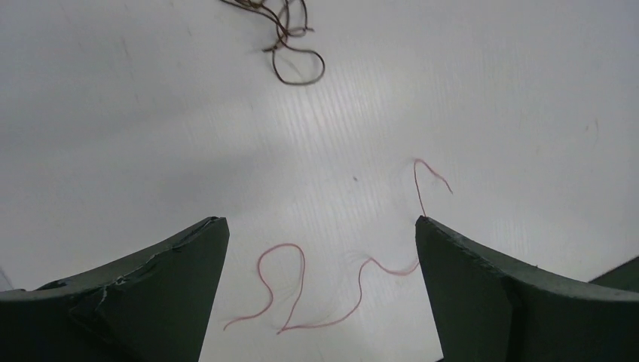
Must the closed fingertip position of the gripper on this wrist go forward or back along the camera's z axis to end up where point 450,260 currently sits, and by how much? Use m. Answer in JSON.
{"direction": "back", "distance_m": 0.042}

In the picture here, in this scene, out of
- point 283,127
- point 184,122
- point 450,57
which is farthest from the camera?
point 450,57

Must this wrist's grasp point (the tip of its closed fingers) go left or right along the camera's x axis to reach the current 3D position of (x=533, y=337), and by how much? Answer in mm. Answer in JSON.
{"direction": "right", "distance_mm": 44}

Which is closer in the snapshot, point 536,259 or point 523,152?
point 523,152

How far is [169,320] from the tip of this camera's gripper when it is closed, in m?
0.07

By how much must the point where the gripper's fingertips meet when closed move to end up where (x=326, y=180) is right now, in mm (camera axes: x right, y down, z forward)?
(6, -22, 165)

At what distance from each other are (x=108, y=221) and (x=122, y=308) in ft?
0.79

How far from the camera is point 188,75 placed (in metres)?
0.26

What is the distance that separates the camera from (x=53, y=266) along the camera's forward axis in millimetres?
270

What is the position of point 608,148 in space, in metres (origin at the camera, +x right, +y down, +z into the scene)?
(0.370, -0.046, 0.411)

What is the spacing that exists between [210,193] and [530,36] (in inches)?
14.28

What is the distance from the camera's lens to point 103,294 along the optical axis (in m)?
0.07

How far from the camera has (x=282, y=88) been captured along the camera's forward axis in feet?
0.92

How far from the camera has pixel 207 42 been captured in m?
0.26

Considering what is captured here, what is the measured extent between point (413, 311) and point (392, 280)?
5.8cm

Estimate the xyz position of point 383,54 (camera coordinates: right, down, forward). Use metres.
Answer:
(0.056, -0.120, 0.297)

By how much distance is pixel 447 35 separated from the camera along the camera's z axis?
310 mm

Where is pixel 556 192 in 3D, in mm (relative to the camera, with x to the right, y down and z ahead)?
(297, 10, 405)

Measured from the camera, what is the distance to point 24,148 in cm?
24.3

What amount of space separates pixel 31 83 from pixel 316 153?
222mm

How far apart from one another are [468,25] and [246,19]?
0.21m

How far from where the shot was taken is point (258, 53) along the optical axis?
268 millimetres

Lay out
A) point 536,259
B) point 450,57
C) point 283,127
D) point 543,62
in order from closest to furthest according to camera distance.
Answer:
point 283,127 → point 450,57 → point 543,62 → point 536,259

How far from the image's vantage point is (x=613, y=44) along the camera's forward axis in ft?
1.21

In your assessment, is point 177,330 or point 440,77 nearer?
point 177,330

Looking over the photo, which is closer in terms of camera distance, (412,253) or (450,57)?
(450,57)

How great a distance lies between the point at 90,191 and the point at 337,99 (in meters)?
0.22
